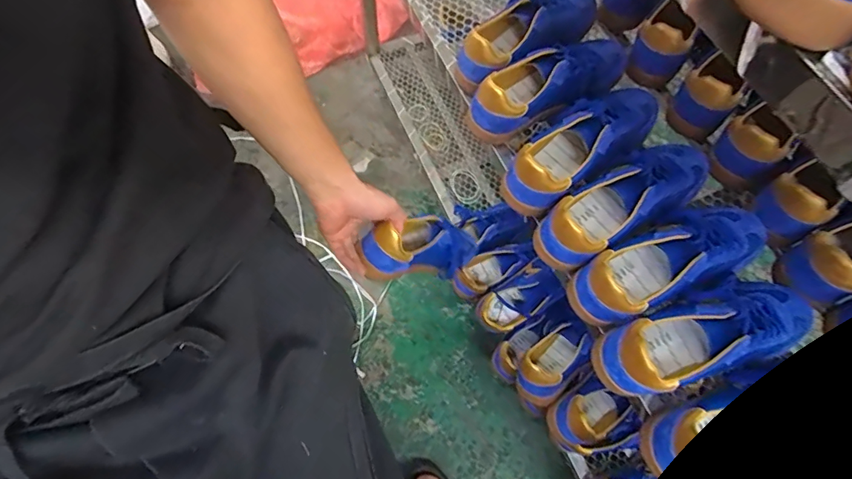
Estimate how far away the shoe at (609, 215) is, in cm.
56.1
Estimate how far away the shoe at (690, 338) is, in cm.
49.3
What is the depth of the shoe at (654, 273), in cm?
52.7
